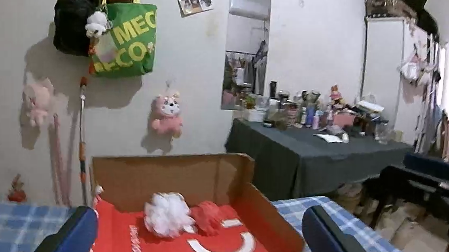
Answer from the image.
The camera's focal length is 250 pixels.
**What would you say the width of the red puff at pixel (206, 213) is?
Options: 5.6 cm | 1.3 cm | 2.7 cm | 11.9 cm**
5.6 cm

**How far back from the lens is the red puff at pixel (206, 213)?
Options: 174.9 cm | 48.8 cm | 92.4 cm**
48.8 cm

